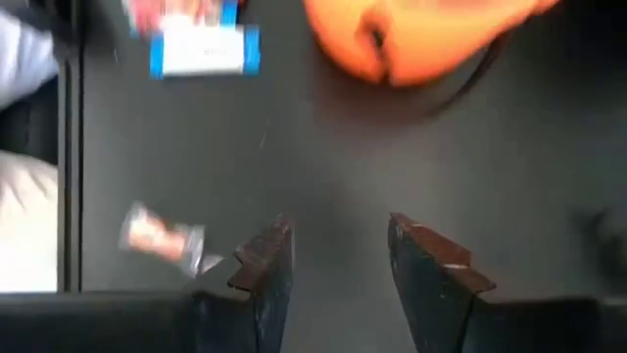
- From the point at (609, 95), how far is the point at (601, 207) in centimeters? Leave out the unit.
= 9
- Quick one: depth of the point at (102, 286) in centimeters? Leave out the unit.
= 27
- Roughly how far is the point at (173, 149) from the point at (90, 144) in the actual scene in centimeters? Leave out the unit.
= 8
- Between the point at (368, 257) and the point at (102, 286), what's the distance in centimeters? Leave out the unit.
= 23
- the depth at the point at (90, 144) in centimeters? Leave out the unit.
= 28
- How far does the point at (368, 257) lie from the point of view of this shot in centimeters? Leave out the unit.
= 26
- what depth is the point at (19, 229) at
Give it in centimeters. Leave out the unit.
= 49
